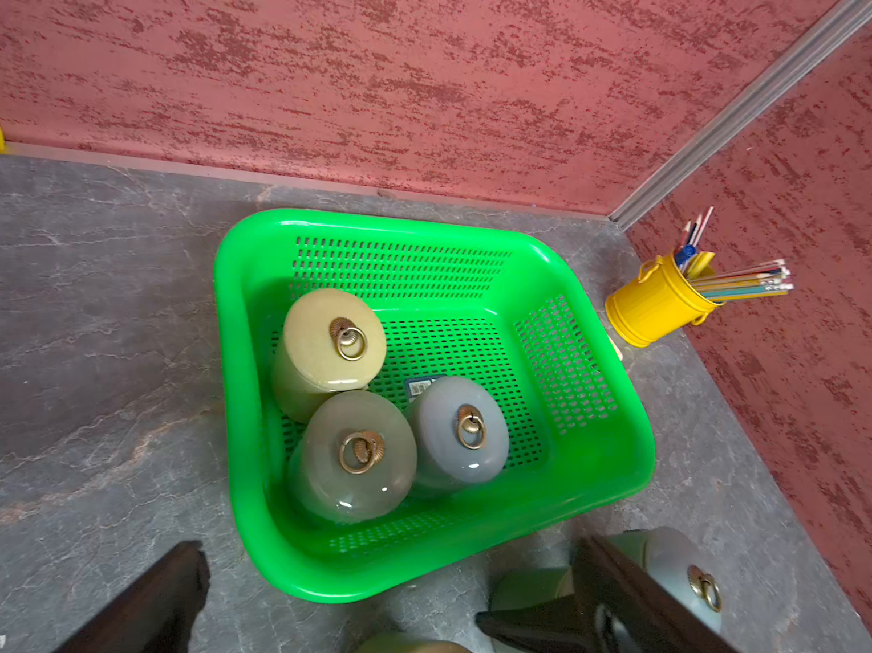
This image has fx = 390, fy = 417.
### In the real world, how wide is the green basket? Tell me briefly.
The green basket measures 26.6 centimetres across.

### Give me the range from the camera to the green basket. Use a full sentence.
From the viewpoint of this photo, the green basket is 48.9 centimetres away.

